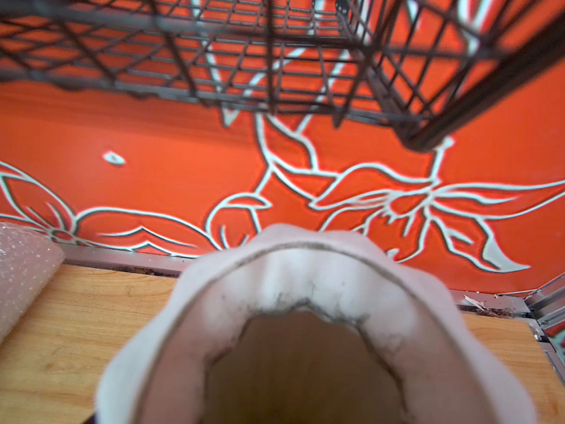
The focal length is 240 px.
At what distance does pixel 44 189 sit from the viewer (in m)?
0.29

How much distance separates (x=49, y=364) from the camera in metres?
0.24

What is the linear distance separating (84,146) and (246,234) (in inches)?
7.34

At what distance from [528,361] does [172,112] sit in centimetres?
47.0

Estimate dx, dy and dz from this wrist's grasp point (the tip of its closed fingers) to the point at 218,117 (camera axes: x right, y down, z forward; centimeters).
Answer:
(-6.1, -12.6, 11.4)

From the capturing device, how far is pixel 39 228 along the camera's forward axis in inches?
13.18

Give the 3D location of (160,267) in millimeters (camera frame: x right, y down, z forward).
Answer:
(-167, 70, 336)

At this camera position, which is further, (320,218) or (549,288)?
(549,288)

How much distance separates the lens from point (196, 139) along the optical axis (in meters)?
0.23

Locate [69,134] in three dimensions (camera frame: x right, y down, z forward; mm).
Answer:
(-204, -70, 235)

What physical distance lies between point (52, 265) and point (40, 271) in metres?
0.01

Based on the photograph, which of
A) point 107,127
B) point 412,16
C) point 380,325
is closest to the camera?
point 380,325

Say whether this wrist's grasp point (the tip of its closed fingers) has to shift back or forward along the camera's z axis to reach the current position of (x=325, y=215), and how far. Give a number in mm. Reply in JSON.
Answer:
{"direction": "forward", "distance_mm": 179}

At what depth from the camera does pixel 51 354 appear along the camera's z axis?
248 mm

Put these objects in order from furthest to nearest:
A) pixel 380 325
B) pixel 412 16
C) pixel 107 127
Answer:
1. pixel 107 127
2. pixel 412 16
3. pixel 380 325

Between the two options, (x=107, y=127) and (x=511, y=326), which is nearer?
(x=107, y=127)

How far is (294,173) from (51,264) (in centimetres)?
29.0

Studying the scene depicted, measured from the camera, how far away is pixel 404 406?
0.07m

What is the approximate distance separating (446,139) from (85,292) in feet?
1.35

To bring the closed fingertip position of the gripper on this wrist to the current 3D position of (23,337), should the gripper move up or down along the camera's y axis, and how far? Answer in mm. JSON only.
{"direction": "down", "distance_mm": 71}

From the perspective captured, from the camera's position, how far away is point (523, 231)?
263 millimetres

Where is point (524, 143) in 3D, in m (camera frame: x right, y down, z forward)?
(0.210, -0.055, 0.194)

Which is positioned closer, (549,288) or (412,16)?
(412,16)

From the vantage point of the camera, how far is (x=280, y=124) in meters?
0.21

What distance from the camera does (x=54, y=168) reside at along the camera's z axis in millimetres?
266

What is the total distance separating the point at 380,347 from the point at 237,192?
0.704ft

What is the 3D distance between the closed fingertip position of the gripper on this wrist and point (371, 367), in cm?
3.0
